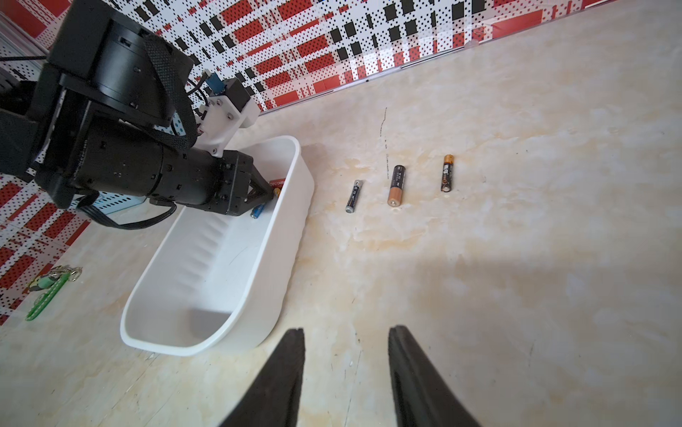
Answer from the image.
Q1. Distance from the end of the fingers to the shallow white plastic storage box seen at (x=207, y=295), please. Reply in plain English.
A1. The shallow white plastic storage box lies roughly 270 mm from the fingertips.

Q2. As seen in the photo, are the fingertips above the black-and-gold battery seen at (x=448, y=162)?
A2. No.

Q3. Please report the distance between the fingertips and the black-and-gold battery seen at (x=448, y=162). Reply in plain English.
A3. Distance from the fingertips to the black-and-gold battery seen at (x=448, y=162): 231 mm.

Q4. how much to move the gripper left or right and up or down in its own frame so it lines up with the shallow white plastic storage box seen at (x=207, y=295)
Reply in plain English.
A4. In the gripper frame, pointing the fingers straight at the shallow white plastic storage box seen at (x=207, y=295) calls for a shift of 172 mm left and 135 mm down.

